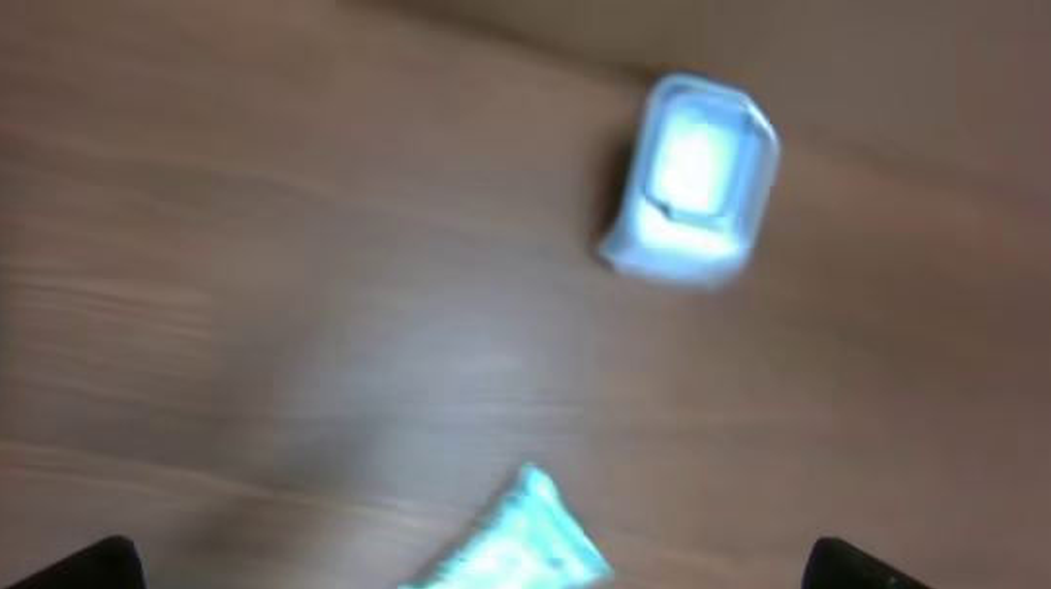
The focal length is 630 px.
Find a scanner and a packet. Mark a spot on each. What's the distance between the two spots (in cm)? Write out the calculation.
Scanner: pixel (691, 179), depth ≈ 44.9 cm
Packet: pixel (507, 570), depth ≈ 43.6 cm
Offset across the image ≈ 30.5 cm
Depth offset = 44.9 - 43.6 = 1.3 cm
Distance = sqrt(offset across the image^2 + depth offset^2) = sqrt(30.5^2 + 1.3^2) = 30.5 cm
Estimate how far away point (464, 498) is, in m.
0.461
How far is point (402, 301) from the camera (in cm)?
46.8
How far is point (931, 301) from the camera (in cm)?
57.5
